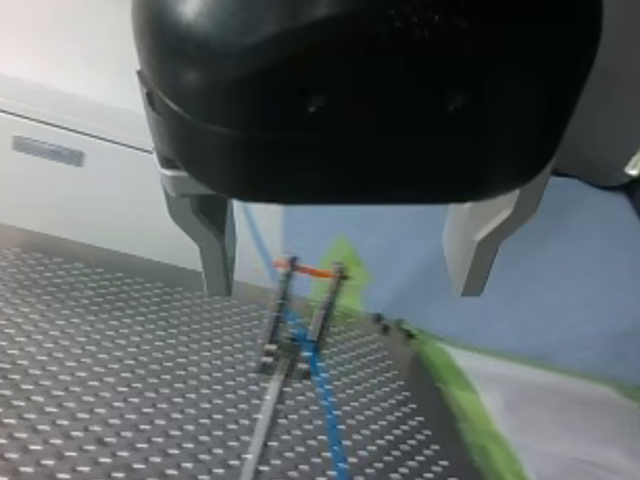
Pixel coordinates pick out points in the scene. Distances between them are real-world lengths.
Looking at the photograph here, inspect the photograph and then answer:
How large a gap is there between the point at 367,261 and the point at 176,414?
0.613 meters

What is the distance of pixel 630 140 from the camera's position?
120.2 cm

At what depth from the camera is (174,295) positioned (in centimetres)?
62.9

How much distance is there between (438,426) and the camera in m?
0.546

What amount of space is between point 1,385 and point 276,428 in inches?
7.53

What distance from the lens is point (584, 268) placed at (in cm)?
106.7

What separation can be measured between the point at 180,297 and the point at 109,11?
2.839 ft

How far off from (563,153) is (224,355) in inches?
36.72

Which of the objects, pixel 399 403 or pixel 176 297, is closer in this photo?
pixel 399 403

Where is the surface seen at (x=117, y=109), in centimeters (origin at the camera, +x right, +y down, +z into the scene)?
(-41.0, -26.4, 127.9)

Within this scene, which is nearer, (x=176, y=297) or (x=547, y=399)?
(x=176, y=297)

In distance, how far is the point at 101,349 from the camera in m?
0.487

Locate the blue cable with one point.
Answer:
(317, 374)

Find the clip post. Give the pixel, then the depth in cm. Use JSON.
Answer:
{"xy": [303, 303], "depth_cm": 72.3}

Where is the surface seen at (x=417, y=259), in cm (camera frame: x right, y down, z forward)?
(15.9, 3.2, 103.5)

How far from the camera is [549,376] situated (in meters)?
0.768

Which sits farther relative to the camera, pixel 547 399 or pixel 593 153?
pixel 593 153

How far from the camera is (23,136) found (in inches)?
41.87

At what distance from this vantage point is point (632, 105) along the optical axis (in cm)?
119.6
